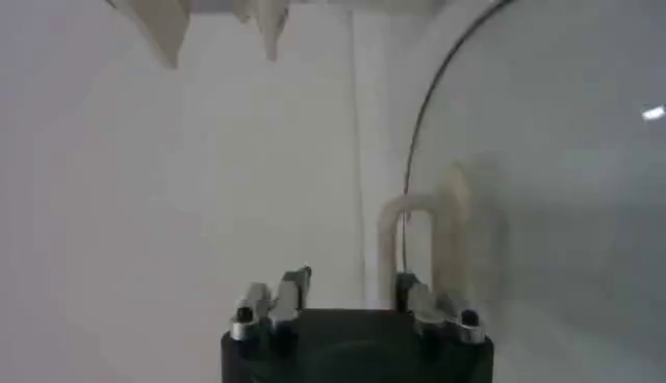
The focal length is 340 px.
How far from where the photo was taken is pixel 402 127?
14.01 inches

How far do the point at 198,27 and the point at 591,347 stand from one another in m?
0.59

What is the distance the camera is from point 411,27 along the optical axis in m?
0.32

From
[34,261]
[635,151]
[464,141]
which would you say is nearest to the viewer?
[635,151]

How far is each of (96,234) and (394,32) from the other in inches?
19.52

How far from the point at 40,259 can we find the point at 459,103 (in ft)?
1.96

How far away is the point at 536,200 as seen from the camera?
0.577 ft

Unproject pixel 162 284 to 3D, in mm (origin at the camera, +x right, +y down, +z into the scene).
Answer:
(-257, 133, 514)

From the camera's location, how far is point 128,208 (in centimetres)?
50.9

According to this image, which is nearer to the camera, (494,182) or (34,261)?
(494,182)

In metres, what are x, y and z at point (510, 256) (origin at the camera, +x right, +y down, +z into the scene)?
(0.102, 0.035, 0.198)

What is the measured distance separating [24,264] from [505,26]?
25.67 inches

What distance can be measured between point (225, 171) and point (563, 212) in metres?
0.46

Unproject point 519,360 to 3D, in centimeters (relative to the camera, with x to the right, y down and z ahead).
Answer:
(10.6, 9.4, 19.5)

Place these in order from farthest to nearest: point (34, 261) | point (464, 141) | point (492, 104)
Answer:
point (34, 261), point (464, 141), point (492, 104)

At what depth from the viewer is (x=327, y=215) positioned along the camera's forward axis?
21.19 inches

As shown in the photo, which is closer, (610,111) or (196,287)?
(610,111)

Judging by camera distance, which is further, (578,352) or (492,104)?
(492,104)

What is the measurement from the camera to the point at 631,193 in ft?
0.42

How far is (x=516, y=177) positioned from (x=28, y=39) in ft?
2.10

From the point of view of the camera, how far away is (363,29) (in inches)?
18.72

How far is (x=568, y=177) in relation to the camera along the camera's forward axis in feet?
0.51

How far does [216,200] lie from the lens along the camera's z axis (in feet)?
1.71
